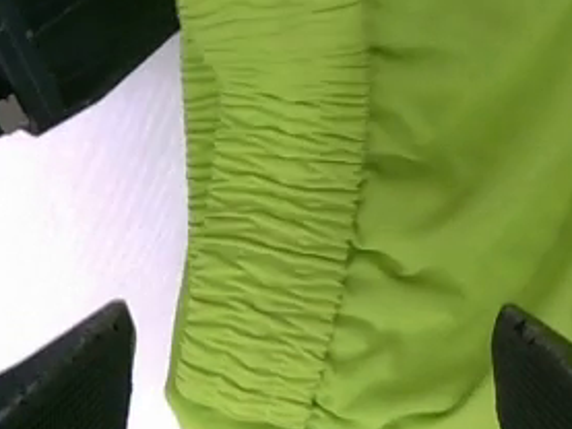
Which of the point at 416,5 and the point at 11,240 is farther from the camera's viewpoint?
the point at 11,240

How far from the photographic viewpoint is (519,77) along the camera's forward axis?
0.237 m

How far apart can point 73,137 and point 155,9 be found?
3.65 inches

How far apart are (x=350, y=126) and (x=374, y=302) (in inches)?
2.17

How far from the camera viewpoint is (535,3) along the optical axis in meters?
0.231

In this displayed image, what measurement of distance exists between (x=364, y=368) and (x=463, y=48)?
10.3 cm

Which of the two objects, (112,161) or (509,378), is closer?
(509,378)

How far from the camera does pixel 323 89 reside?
0.235 meters

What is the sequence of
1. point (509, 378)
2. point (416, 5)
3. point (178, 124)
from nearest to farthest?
point (509, 378) < point (416, 5) < point (178, 124)

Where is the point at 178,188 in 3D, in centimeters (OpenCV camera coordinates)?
(-4.2, -1.0, 32.0)

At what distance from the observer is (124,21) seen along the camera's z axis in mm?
250

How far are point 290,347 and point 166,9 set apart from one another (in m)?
0.113

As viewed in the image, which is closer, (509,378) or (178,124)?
(509,378)

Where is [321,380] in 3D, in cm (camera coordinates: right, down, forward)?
(1.1, 5.4, 26.1)

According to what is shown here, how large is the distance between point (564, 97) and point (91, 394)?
0.573 feet

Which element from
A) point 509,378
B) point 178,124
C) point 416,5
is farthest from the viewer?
point 178,124

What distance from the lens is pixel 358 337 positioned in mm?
255

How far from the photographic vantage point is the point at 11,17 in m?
0.218

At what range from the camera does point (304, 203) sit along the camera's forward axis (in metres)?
0.247

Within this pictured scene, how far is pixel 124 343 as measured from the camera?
0.459 feet

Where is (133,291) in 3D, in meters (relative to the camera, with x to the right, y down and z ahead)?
(-0.062, 0.032, 0.329)

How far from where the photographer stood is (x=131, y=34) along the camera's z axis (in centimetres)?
25.2

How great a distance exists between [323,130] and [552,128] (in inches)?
2.70
